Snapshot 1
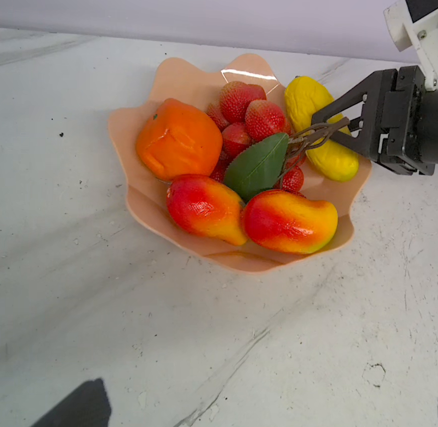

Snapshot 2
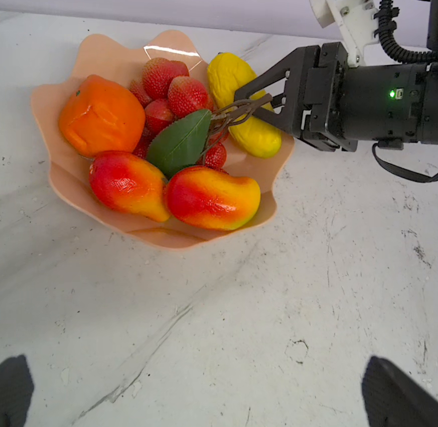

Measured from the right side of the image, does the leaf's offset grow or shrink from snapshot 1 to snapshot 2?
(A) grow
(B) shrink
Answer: (A) grow
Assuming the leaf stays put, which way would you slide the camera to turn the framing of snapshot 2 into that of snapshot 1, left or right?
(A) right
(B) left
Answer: (B) left
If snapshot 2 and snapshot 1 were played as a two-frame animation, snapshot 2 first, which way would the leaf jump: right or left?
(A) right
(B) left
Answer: (A) right
